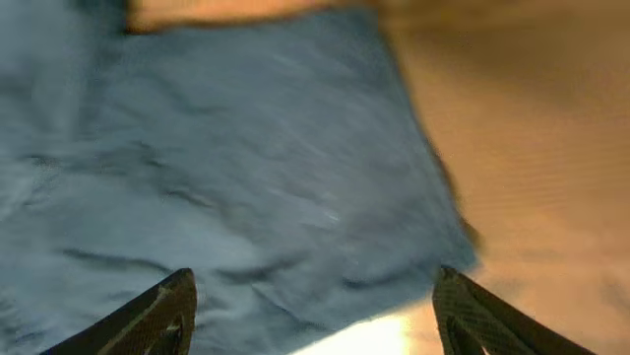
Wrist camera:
- measured distance the cloth at pixel (247, 177) to point (582, 110): 24 cm
- nearer item, point (582, 110) vs point (101, 144): Point (582, 110)
- the cloth at pixel (247, 177) range from camera: 26 cm
- camera-to-point (201, 72) distance: 26 cm
